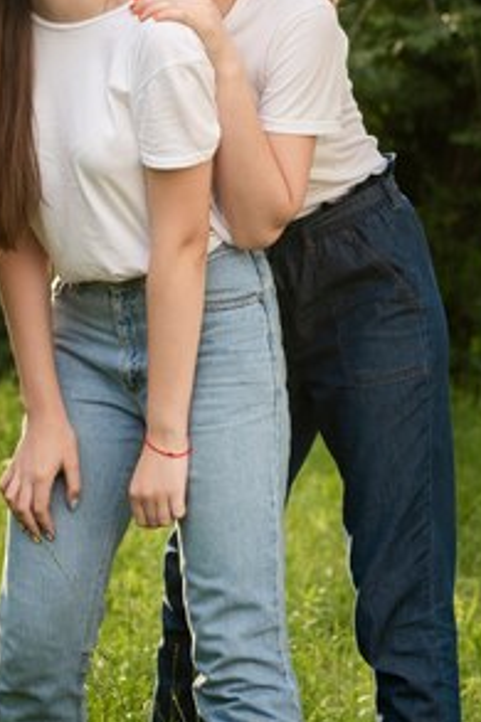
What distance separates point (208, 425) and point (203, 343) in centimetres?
13

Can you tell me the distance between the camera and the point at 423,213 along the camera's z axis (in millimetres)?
10909

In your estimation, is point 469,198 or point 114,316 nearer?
point 114,316

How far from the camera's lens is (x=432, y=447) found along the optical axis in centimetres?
348

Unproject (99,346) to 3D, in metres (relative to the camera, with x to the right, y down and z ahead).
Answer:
(-0.22, -0.02, 3.28)

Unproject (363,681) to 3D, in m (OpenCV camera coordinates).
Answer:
(0.28, 0.74, 4.80)

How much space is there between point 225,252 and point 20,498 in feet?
1.65

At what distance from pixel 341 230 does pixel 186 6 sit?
519 mm

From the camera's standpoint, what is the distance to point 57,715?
3.28 metres

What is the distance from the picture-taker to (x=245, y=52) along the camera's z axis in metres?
3.27

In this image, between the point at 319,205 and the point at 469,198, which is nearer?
the point at 319,205

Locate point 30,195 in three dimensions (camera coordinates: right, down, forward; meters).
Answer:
(-0.33, -0.26, 3.21)

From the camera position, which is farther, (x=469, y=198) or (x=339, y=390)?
(x=469, y=198)

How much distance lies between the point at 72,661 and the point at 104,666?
1.34 meters

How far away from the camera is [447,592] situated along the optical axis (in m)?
3.52

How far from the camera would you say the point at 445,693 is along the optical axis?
11.4 feet

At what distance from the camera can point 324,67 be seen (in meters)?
3.25

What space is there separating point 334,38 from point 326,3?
6cm

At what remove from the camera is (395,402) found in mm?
3438

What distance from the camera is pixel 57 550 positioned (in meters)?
3.22

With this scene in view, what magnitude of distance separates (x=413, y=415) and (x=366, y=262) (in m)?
0.27
